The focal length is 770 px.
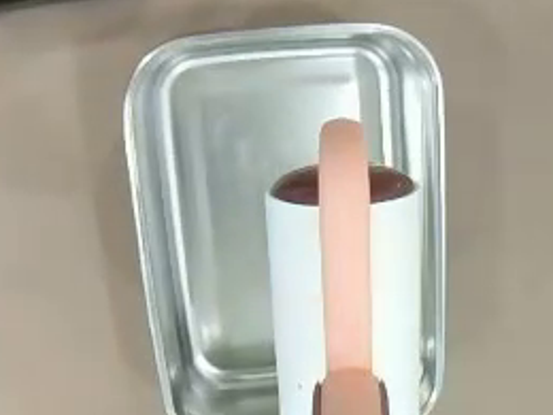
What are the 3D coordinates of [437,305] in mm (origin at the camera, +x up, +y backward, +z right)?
(-43, -333, 71)

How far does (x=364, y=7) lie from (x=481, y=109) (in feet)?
0.249

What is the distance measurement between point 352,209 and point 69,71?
217 millimetres

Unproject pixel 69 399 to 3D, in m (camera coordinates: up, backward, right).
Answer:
(-0.098, -0.388, -0.110)

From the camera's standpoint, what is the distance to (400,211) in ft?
0.643

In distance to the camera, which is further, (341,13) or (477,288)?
(477,288)

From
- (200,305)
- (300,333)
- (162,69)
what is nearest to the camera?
(300,333)

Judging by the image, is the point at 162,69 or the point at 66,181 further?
the point at 66,181

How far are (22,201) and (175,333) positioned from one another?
4.01 inches

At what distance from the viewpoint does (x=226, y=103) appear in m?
0.323

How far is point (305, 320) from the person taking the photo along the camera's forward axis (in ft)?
0.666

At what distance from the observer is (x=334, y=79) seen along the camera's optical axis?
326 millimetres

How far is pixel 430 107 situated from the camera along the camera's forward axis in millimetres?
311

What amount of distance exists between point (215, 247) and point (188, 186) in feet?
0.098

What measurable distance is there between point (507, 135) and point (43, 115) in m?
0.224

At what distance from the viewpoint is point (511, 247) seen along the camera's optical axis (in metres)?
0.386

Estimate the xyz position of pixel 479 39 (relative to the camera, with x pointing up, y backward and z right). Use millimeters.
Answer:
(83, -358, 96)

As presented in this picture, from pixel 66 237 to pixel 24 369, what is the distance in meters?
0.076

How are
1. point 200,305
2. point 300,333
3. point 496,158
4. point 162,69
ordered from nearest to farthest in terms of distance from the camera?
point 300,333, point 162,69, point 200,305, point 496,158

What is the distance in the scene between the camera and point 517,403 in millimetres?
409

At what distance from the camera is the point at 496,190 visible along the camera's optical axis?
37.8 cm

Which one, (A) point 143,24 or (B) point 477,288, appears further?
(B) point 477,288

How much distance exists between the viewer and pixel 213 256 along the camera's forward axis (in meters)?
0.338
